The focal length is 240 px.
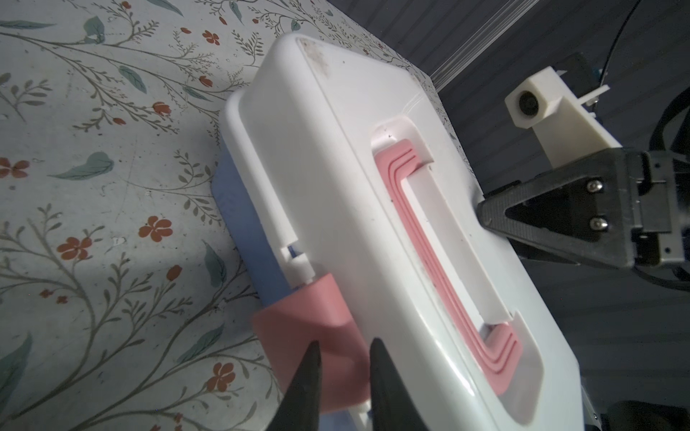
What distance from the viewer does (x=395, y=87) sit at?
0.511 feet

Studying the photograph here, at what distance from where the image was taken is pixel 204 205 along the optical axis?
0.181 meters

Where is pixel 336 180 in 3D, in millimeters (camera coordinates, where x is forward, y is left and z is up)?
(98, 4, 13)

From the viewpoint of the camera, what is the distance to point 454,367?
9.1 centimetres

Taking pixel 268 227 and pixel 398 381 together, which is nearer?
pixel 398 381

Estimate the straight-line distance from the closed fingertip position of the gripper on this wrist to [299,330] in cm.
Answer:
2.0

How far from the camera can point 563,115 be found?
0.183 m

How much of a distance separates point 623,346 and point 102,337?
800mm

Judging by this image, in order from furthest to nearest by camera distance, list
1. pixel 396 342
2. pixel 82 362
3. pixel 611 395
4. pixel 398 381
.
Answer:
pixel 611 395, pixel 82 362, pixel 396 342, pixel 398 381

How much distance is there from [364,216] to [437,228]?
0.213 ft

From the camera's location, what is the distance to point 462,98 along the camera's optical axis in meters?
0.733

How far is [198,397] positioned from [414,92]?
22.7 centimetres

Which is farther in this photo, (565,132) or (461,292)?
(565,132)

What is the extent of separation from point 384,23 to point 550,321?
0.651 meters

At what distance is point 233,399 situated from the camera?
0.148m

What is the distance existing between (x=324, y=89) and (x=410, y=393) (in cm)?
12.3

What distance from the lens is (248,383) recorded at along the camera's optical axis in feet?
0.510

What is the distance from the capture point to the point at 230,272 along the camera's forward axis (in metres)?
0.174

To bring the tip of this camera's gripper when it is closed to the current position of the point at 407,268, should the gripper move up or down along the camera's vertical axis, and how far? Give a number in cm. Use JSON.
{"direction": "up", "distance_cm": 3.1}

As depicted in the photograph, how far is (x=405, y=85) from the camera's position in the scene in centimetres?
16.9

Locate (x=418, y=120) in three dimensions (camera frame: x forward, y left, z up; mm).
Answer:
(161, -48, 59)

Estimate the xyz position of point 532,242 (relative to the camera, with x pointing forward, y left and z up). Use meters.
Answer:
(0.152, -0.117, -0.016)

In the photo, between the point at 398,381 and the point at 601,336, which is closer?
the point at 398,381

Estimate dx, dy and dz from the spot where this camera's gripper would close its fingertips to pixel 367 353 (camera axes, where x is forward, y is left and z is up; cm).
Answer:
(0.1, -0.9, 0.0)

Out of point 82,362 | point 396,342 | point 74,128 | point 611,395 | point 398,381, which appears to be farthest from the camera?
point 611,395

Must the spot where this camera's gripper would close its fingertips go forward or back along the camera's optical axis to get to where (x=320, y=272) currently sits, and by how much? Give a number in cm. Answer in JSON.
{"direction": "forward", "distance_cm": 1.8}
